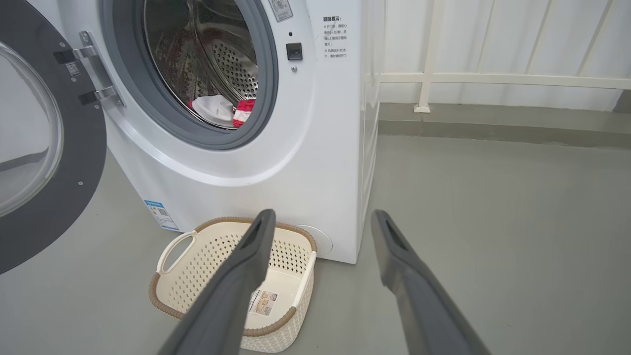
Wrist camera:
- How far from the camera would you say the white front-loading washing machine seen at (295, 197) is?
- 47.4 centimetres.
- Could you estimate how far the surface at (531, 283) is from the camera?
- 48.7 centimetres.
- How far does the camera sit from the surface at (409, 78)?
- 102.0 centimetres.
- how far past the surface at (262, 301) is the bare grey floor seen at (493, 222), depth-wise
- 11.3 centimetres.
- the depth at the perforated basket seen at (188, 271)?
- 50.2 centimetres.
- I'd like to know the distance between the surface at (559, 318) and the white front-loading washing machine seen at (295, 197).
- 55.1 centimetres.
